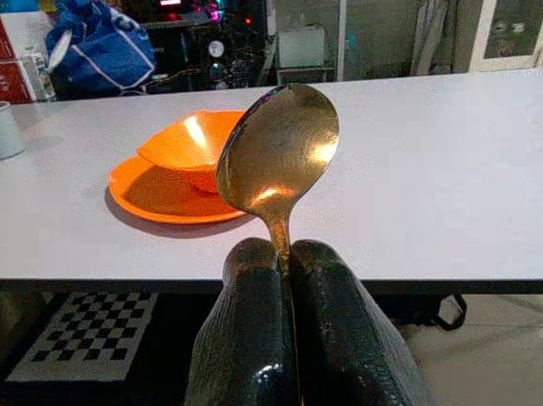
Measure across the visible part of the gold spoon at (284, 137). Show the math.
Actual span ≈ 4.5 cm
Endpoints: (250, 213), (309, 85)
Span in the image = √((309 - 250)² + (213 - 85)²) = 141 px
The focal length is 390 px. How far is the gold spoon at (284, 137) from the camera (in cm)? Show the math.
Depth = focal length × actual span / span in the image = 390 × 4.5 / 141 = 12.4 cm
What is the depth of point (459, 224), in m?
0.34
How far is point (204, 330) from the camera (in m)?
0.07
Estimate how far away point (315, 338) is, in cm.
6.5
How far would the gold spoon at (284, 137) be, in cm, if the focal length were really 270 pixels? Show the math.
Depth = focal length × actual span / span in the image = 270 × 4.5 / 141 = 8.6 cm
